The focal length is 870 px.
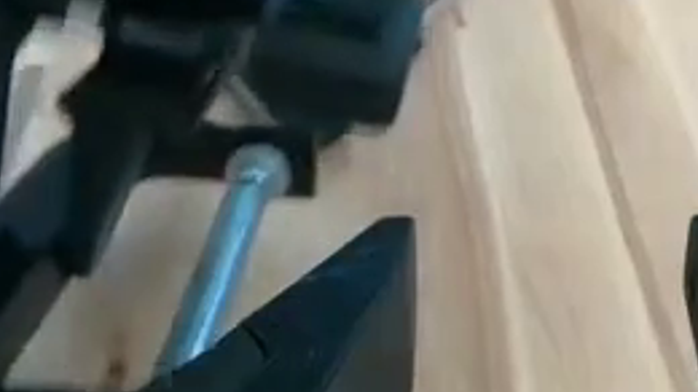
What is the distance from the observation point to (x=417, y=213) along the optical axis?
0.32 metres

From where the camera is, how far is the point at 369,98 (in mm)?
185

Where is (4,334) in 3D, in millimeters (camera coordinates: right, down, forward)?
(-79, 31, 220)

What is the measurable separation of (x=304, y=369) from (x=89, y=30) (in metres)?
0.35

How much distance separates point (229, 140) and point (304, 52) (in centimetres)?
8.5

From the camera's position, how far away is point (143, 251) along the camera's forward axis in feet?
1.03

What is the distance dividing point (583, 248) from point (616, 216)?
22 millimetres

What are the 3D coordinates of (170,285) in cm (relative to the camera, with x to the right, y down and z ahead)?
(-5.7, 2.9, 30.2)

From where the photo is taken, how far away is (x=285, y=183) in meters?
0.27

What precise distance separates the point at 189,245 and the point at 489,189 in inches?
4.38

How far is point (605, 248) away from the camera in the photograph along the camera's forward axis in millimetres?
313

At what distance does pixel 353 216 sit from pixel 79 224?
0.11 m

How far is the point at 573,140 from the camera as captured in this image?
35.0 cm

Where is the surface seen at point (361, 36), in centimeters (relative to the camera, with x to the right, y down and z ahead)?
(0.3, -3.4, 18.4)

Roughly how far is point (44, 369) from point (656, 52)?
28.3cm

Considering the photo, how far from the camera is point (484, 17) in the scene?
1.327 feet

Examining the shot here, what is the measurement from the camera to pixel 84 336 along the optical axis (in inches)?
11.42

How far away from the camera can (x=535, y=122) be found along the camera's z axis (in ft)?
1.17
